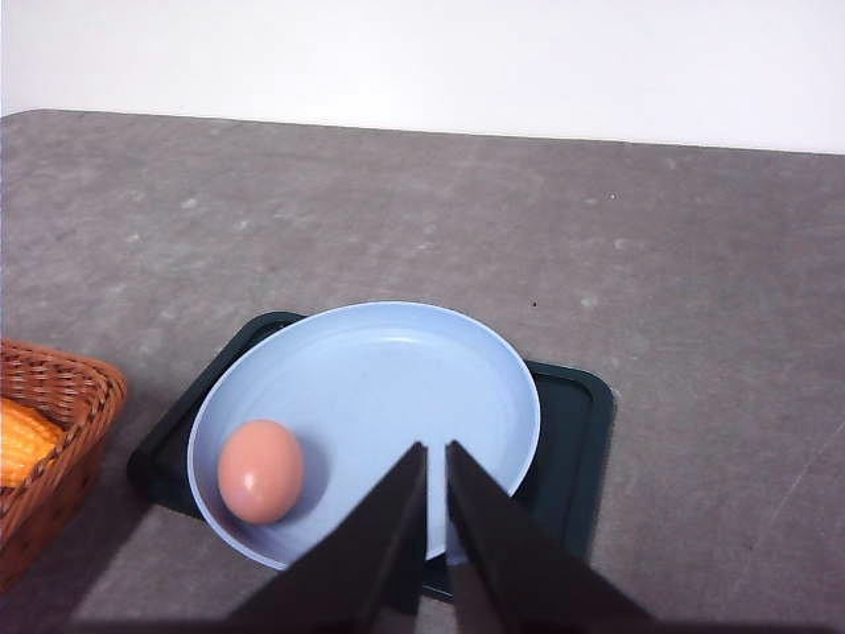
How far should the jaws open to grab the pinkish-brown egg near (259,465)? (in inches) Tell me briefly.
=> The pinkish-brown egg near (259,465) measures 1.6 in across.
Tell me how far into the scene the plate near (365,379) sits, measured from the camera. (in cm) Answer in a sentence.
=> Looking through the camera, the plate near (365,379) is about 39.2 cm away.
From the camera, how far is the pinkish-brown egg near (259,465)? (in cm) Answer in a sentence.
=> The pinkish-brown egg near (259,465) is at a depth of 30.3 cm.
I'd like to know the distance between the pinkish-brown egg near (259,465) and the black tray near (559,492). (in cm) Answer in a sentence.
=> The Euclidean distance from the pinkish-brown egg near (259,465) to the black tray near (559,492) measures 15.9 cm.
